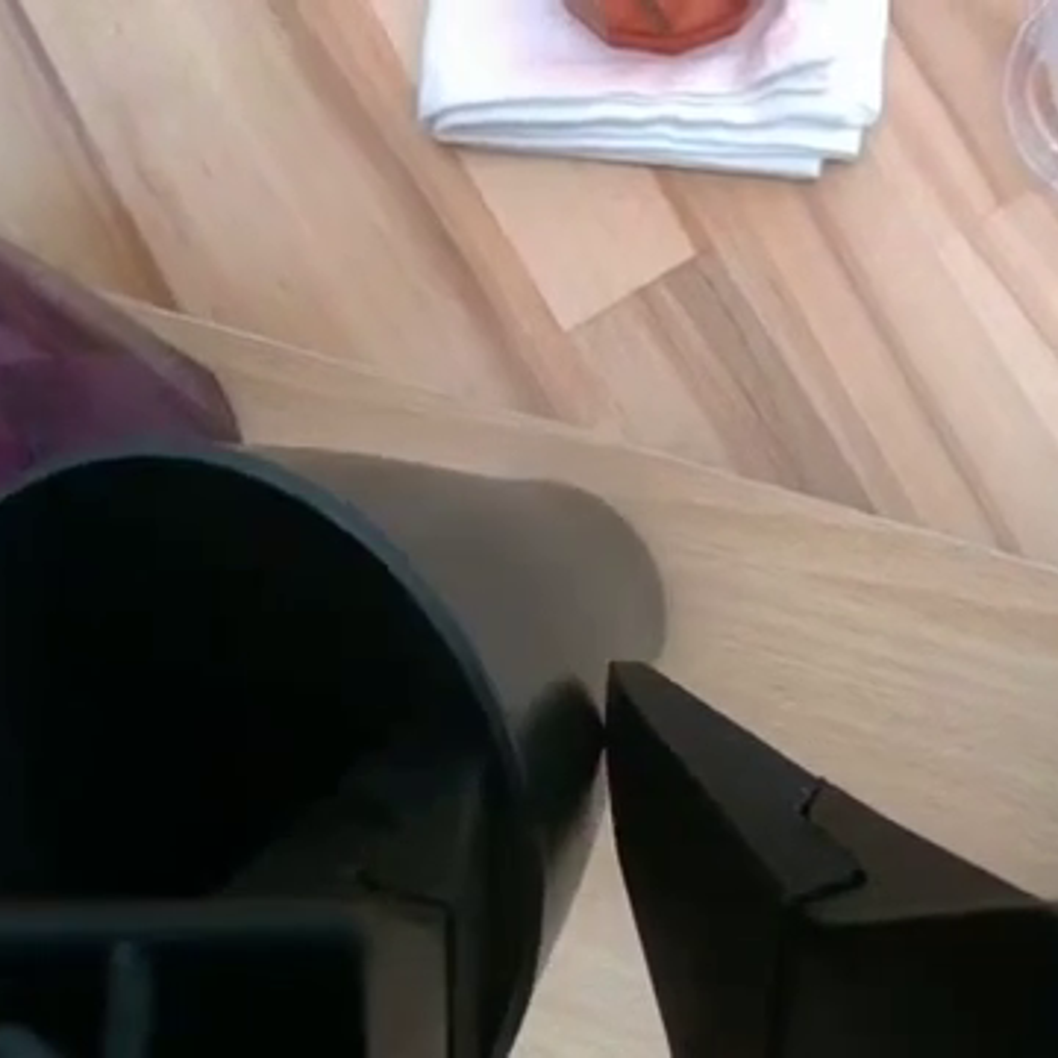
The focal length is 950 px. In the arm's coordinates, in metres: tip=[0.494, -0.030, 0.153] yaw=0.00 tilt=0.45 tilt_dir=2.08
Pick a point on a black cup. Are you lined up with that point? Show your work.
Black cup: at (192, 677)
Going straight down, the gripper lands at: (564, 697)
Error right in the picture ≈ -0.056 m
Error up in the picture ≈ -0.001 m
Picture right, in the arm's axes = (cos(yaw), sin(yaw)) = (cos(0.00), sin(0.00)) = (1.000, 0.000)
Picture up, in the arm's axes = (-sin(yaw), cos(yaw)) = (0.000, 1.000)
Move = error right × picture right + error up × picture up = -0.056 × (1.000, 0.000) + (-0.001) × (0.000, 1.000) = (-0.056, -0.001) m
New position = tip + move = (0.494, -0.030) + (-0.056, -0.001) = (0.438, -0.031) m
Distance to move = √((-0.056)² + (-0.001)²) = 0.056 m
Lined up (within 0.02 m)? 0.056 ≥ 0.02, so no
